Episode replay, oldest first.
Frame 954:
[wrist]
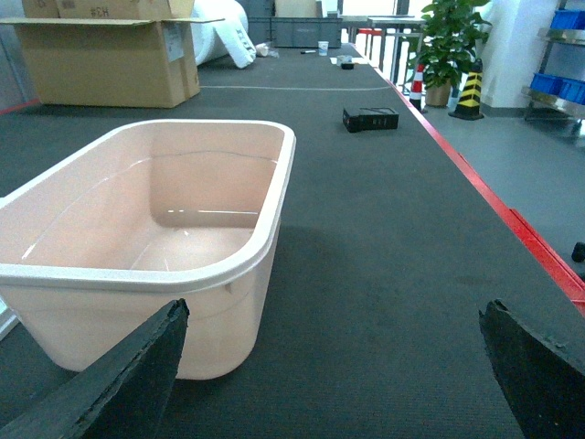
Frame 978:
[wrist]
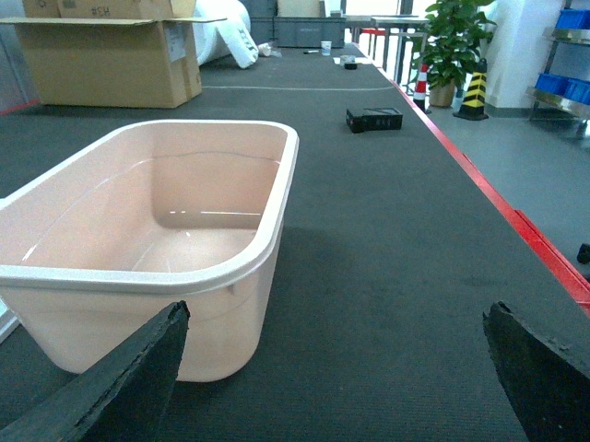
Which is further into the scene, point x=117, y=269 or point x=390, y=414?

point x=117, y=269

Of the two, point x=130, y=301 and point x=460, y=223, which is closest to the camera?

point x=130, y=301

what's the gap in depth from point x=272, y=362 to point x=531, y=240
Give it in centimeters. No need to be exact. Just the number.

19

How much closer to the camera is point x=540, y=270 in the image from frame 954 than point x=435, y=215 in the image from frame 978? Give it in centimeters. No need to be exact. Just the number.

13

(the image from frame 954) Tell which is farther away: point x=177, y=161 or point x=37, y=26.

point x=37, y=26

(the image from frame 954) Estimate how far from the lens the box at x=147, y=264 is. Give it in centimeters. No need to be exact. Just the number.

47

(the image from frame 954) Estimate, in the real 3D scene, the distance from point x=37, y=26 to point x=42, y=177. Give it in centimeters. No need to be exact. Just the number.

106

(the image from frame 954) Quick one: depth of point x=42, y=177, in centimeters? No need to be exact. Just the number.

34

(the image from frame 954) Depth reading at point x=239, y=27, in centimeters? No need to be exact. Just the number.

196

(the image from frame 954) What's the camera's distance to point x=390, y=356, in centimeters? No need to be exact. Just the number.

35

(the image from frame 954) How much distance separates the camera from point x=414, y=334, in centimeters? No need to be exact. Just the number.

38

